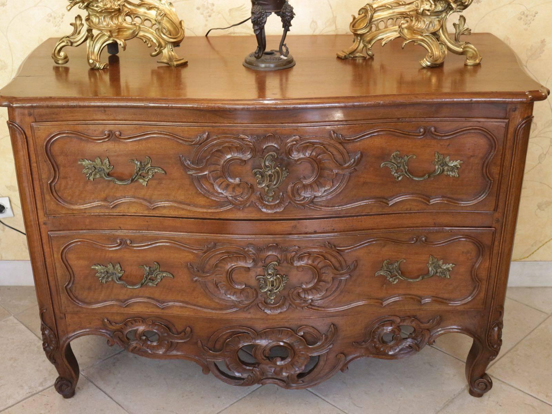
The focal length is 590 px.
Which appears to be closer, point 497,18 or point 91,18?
point 91,18

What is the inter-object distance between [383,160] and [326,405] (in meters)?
0.79

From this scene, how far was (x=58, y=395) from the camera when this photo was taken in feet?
5.94

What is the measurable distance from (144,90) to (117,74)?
19 cm

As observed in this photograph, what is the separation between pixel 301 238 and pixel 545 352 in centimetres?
105

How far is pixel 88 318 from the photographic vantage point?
1.66 meters

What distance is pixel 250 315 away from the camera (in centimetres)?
160

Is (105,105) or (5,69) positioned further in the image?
(5,69)

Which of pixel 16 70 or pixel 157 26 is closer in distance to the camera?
pixel 157 26

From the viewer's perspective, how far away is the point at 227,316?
1.61 m

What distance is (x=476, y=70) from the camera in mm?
1566

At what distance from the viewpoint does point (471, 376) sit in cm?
179

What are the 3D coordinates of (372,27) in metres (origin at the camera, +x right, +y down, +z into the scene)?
(0.30, -0.55, 1.82)

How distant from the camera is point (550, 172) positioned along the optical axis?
219cm

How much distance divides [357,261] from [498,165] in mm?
425

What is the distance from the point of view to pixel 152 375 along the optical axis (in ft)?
6.22

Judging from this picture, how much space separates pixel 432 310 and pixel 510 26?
3.35 ft

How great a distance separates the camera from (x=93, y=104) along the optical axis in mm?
1378

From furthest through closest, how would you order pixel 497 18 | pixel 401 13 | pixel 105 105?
1. pixel 497 18
2. pixel 401 13
3. pixel 105 105

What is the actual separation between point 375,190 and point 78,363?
45.5 inches

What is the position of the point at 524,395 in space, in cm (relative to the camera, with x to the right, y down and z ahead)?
(76, 57, 182)

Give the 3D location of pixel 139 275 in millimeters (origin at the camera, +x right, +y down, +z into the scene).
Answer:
(-369, 184, 1586)

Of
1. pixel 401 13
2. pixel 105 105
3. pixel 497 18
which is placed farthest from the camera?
pixel 497 18
